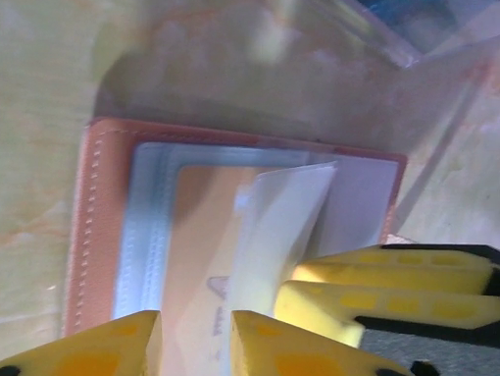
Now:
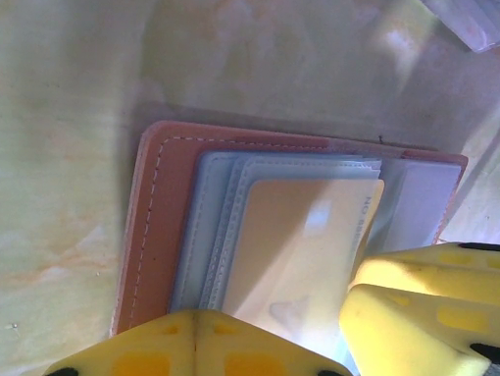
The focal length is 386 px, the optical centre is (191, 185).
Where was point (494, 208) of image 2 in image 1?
[454, 215]
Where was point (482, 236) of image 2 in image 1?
[446, 241]
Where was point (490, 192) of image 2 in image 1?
[447, 200]
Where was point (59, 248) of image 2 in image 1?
[27, 217]
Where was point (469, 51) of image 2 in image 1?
[399, 68]
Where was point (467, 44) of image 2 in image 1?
[393, 62]
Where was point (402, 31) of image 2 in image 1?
[327, 50]
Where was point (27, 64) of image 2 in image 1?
[2, 69]
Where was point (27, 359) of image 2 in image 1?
[1, 312]
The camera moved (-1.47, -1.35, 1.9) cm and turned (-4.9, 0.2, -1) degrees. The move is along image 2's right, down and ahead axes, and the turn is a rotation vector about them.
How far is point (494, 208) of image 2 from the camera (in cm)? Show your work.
Same point in image 1: (454, 215)
Lens distortion: small
Corrected for the turn = (454, 215) rotated by (4.9, -0.2, 1) degrees = (451, 186)
Parallax in x = 451 - 494 = -43 px
Pixels from centre = 451 - 191 = 260 px
Depth = (focal length · move right - pixels from centre · move ahead) / parallax = (386 · (-1.47) - 260 · 1.9) / (-43) = (-567.42 - 494) / (-43) = -1061.42 / (-43) = 24.7 cm
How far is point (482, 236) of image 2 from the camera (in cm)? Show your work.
Same point in image 1: (446, 241)
Lens distortion: small
Corrected for the turn = (446, 241) rotated by (4.9, -0.2, 1) degrees = (441, 212)
Parallax in x = 441 - 482 = -41 px
Pixels from centre = 441 - 191 = 250 px
Depth = (focal length · move right - pixels from centre · move ahead) / parallax = (386 · (-1.47) - 250 · 1.9) / (-41) = (-567.42 - 475) / (-41) = -1042.42 / (-41) = 25.4 cm
